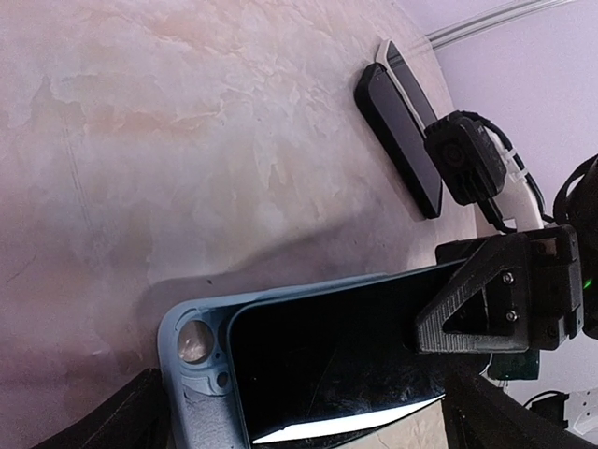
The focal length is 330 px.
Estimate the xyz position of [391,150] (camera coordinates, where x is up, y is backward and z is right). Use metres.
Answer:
(0.062, -0.263, 0.076)

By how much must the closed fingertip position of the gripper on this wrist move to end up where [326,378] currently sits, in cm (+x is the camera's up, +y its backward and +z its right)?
(-1.0, -2.6, 0.9)

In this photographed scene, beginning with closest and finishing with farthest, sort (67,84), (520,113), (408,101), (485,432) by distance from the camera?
1. (485,432)
2. (67,84)
3. (408,101)
4. (520,113)

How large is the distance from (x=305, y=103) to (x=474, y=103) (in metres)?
0.600

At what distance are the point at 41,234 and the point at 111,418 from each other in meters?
0.057

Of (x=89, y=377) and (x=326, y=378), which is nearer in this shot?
(x=89, y=377)

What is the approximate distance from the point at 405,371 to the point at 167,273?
0.109 m

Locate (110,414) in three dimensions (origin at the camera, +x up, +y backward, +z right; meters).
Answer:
(-0.048, -0.064, -0.047)

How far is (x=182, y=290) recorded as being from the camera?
0.369ft

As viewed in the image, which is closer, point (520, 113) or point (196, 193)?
point (196, 193)

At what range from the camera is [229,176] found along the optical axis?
13.9cm

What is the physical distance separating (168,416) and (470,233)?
18.53 inches

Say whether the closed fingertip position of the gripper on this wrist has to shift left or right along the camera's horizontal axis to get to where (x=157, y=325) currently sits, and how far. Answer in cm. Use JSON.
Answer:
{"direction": "left", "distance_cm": 5.0}

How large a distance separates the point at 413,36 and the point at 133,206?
560 millimetres

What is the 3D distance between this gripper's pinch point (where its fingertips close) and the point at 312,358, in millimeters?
26

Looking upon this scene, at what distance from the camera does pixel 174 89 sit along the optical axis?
4.90 inches

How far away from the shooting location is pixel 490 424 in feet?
0.211

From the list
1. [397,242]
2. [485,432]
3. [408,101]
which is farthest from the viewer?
[408,101]

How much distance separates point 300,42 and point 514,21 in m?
0.658

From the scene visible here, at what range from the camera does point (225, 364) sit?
111 millimetres

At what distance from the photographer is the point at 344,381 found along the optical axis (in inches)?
4.85

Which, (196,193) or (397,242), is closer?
(196,193)

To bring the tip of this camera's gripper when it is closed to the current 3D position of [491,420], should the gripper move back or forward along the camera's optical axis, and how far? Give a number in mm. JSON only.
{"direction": "back", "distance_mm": 31}

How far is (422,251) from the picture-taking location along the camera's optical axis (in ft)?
0.934

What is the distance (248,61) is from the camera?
16.2cm

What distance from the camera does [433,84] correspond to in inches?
19.12

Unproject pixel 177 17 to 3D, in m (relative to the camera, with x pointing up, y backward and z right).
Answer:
(0.100, -0.130, -0.059)
